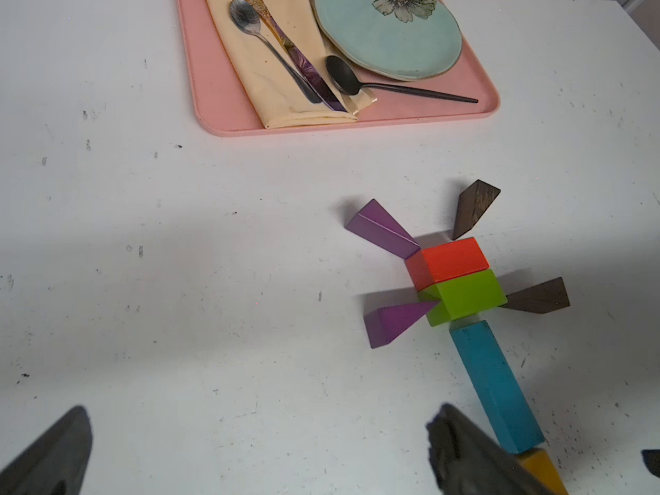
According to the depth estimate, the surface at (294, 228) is 13.2 in from the camera.
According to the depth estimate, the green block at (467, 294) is 13.2 in from the camera.
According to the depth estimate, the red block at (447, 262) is 13.4 in from the camera.
